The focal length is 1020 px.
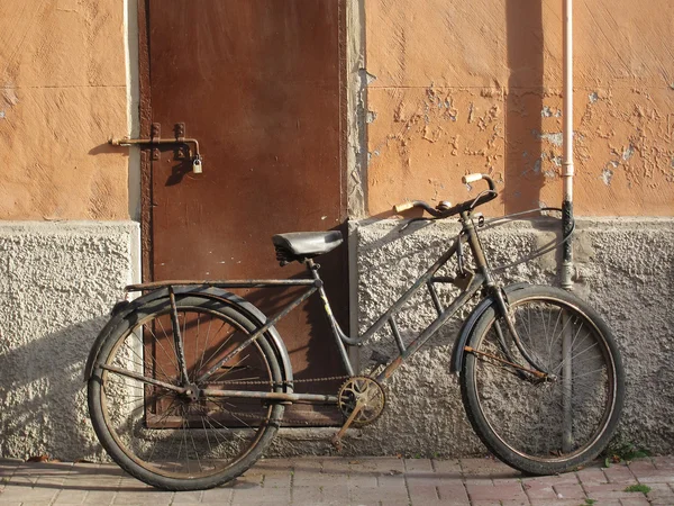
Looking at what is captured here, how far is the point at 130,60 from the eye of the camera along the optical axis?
5230 mm

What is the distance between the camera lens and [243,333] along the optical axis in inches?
192

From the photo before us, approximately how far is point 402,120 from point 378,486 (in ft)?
6.04

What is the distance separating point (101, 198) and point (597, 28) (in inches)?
106

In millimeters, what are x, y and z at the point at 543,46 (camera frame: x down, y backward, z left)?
(-1061, -5254, -1061)

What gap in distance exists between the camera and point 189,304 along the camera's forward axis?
4.85 m

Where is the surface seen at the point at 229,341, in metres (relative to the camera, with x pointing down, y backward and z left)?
(0.45, -5.26, 0.55)

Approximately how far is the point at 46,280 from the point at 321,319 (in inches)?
56.1

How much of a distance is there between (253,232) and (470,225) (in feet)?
3.70

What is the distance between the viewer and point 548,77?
5.26 metres

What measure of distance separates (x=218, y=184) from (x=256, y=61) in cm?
66

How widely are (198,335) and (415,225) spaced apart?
49.5 inches

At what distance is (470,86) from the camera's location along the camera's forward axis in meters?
5.25

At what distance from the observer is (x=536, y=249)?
5.26 meters

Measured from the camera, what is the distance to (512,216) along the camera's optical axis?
5316mm

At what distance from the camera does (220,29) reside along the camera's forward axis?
204 inches

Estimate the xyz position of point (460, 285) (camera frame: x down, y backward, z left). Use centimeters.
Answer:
(16, -499, -60)

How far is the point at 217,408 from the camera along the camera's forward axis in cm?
530
